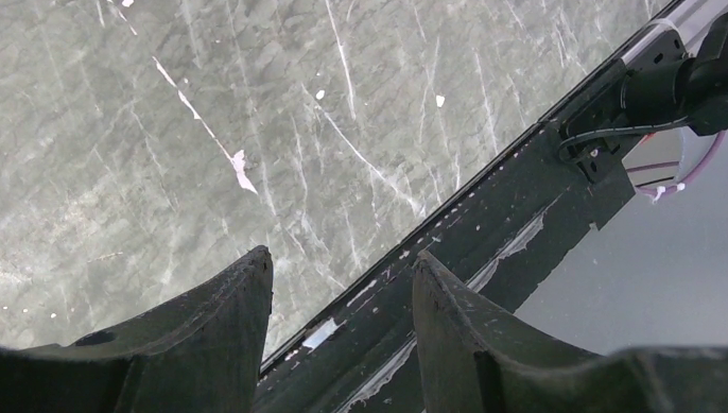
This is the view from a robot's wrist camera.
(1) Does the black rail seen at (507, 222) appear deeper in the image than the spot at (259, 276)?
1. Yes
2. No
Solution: 1
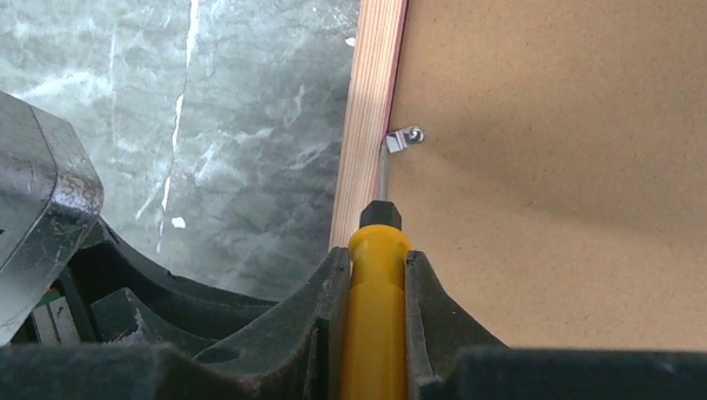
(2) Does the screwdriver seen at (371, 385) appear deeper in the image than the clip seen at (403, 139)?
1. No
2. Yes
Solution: 1
